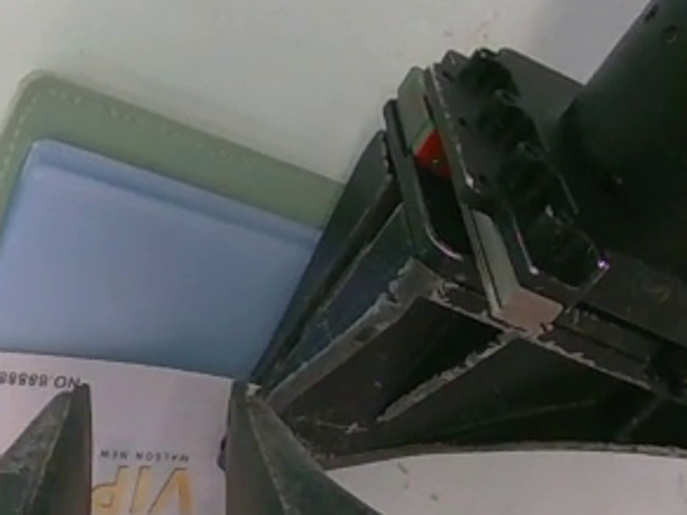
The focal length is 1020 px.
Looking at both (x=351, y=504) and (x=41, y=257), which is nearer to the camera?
(x=351, y=504)

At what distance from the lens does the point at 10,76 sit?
19.8 cm

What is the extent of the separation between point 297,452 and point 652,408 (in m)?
0.11

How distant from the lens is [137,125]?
213 millimetres

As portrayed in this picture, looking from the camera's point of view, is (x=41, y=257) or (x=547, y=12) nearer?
(x=41, y=257)

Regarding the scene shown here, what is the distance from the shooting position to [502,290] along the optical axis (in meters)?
0.16

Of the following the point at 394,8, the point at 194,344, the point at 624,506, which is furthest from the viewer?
the point at 624,506

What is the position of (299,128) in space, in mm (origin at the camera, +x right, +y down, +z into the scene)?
(-11, -30, 242)

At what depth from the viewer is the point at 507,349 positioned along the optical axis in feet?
0.66

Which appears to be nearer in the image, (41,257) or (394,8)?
(41,257)

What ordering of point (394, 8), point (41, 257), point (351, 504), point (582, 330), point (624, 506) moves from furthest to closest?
point (624, 506) → point (394, 8) → point (41, 257) → point (582, 330) → point (351, 504)

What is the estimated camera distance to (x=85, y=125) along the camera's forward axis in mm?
206

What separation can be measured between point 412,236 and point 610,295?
3.5 centimetres

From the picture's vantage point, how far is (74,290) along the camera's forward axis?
204mm

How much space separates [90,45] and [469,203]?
0.09 metres

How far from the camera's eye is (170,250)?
21.4 cm

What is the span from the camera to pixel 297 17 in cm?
23.6

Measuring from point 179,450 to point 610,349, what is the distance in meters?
0.10

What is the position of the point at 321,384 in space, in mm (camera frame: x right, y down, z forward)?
(-5, 26, 206)

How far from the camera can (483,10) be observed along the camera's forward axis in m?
0.27

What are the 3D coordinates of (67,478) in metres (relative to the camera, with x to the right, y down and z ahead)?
(-0.030, 0.024, 0.107)

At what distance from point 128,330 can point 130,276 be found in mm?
13

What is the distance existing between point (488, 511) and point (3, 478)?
222 millimetres
